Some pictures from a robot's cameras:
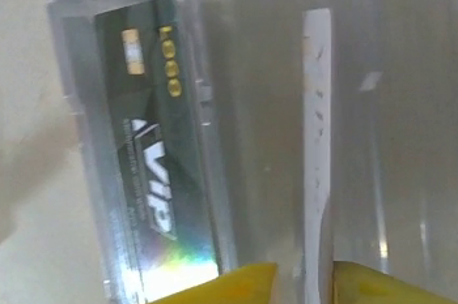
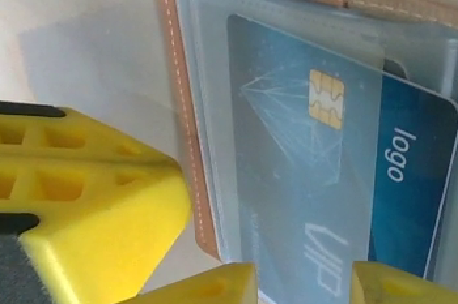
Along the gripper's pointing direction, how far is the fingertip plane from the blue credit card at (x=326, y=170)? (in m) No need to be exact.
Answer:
0.02 m
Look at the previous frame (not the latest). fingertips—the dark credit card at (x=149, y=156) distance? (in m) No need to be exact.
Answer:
0.05 m
